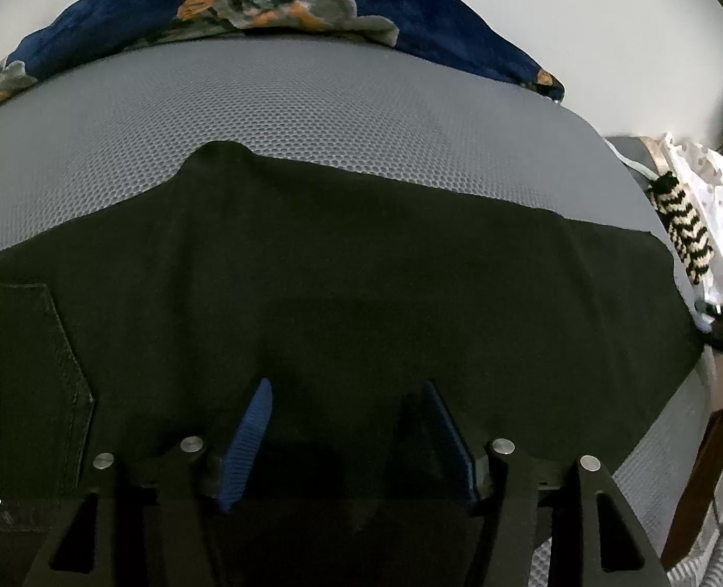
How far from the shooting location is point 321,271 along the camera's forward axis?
145mm

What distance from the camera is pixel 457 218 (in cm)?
18.3

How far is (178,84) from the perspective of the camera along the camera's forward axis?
0.211 m

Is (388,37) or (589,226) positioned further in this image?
(388,37)

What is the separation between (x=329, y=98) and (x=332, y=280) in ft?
0.607

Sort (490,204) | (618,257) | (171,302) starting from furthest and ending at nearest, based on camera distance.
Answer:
1. (618,257)
2. (490,204)
3. (171,302)

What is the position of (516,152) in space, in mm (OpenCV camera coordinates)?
(157, -141, 271)

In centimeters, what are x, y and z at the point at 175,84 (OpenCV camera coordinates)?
(-16.9, -19.6, 21.0)

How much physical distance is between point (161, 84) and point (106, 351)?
261 mm

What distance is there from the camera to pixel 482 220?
0.190 meters

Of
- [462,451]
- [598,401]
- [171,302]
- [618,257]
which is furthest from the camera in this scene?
[618,257]

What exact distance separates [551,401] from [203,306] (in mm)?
176

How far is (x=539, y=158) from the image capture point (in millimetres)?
283

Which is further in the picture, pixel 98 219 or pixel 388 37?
pixel 388 37

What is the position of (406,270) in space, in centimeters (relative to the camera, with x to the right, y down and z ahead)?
(2.2, -1.1, 15.7)

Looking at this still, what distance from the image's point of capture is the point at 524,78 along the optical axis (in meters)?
0.396

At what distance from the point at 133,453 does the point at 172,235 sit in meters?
0.098

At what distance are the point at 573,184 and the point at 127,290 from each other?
0.399m

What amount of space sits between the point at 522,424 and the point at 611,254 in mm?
209

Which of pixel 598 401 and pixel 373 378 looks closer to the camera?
pixel 373 378

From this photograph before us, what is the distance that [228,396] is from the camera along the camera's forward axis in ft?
0.358

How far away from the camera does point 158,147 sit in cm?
16.9

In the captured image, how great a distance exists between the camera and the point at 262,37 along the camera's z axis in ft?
0.951
